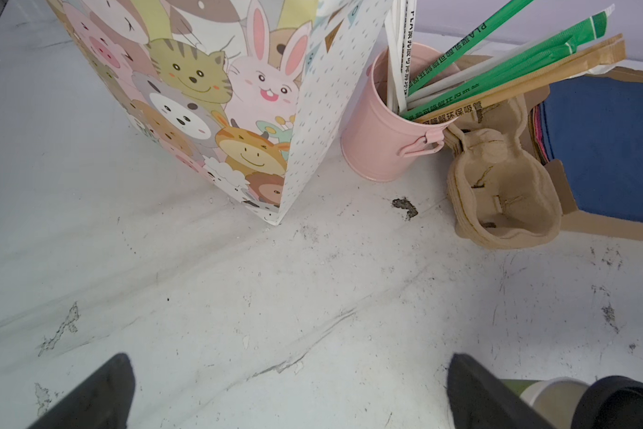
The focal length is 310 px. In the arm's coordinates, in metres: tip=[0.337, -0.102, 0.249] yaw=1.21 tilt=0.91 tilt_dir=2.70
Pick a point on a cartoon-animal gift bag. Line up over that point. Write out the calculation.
Cartoon-animal gift bag: pixel (223, 21)
Where the gripper would land: (263, 360)
Gap right in the image ≈ -0.030 m
Gap up in the image ≈ 0.132 m
Image right, in the arm's axes = (cos(yaw), sin(yaw)) = (cos(1.21), sin(1.21)) = (0.353, 0.936)
Image up, in the arm's axes = (-sin(yaw), cos(yaw)) = (-0.936, 0.353)
Move = gap right * image right + gap up * image up = -0.030 * (0.353, 0.936) + 0.132 * (-0.936, 0.353) = (-0.134, 0.019) m
Goal = tip + move = (0.337, -0.102) + (-0.134, 0.019) = (0.203, -0.083) m
Length of the move = sqrt((-0.134)^2 + 0.019^2) = 0.135 m
Lined up before moving (within 0.02 m)? 0.135 >= 0.02, so no
